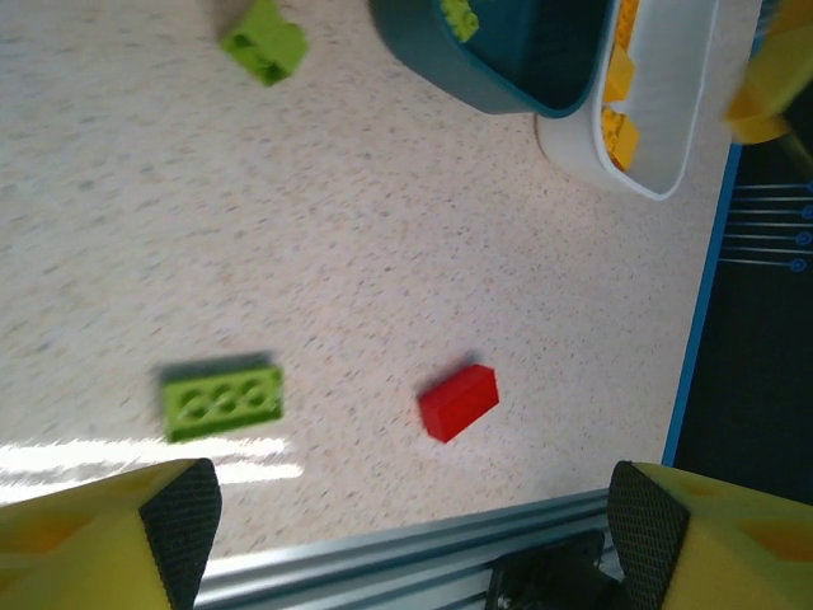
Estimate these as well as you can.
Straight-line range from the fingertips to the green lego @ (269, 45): nine inches.
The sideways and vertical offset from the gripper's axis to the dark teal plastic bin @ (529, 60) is three inches right and three inches up.
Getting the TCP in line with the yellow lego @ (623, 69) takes seven inches right and two inches up.
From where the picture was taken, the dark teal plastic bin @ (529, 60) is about fifteen inches away.
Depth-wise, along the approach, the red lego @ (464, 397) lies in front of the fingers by nine inches.
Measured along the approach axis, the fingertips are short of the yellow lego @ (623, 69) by sixteen inches.
